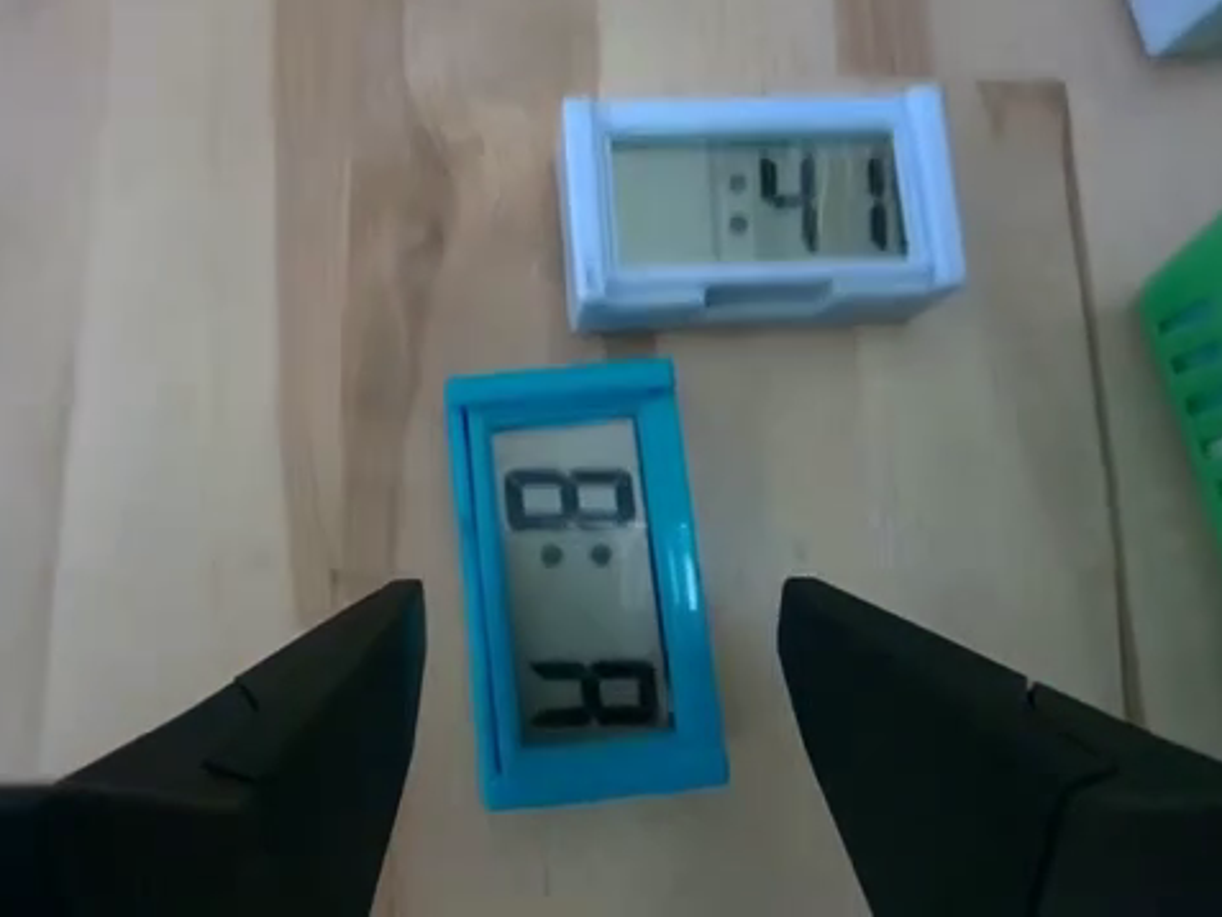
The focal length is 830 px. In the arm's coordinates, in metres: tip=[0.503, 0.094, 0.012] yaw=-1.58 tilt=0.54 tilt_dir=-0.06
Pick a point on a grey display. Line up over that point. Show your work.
Grey display: pixel (759, 208)
Going straight down, the gripper lands at: (602, 609)
Gap right in the picture: about 0.026 m
Gap up in the picture: about 0.063 m
Picture right, in the arm's axes = (cos(yaw), sin(yaw)) = (cos(-1.58), sin(-1.58)) = (-0.009, -1.000)
Picture up, in the arm's axes = (-sin(yaw), cos(yaw)) = (1.000, -0.009)
Move = gap right * picture right + gap up * picture up = 0.026 * (-0.009, -1.000) + 0.063 * (1.000, -0.009) = (0.063, -0.027) m
Goal = tip + move = (0.503, 0.094) + (0.063, -0.027) = (0.566, 0.067) m
Distance to move = sqrt(0.063^2 + (-0.027)^2) = 0.069 m
Lined up before the move (within 0.02 m)? 0.069 >= 0.02, so no
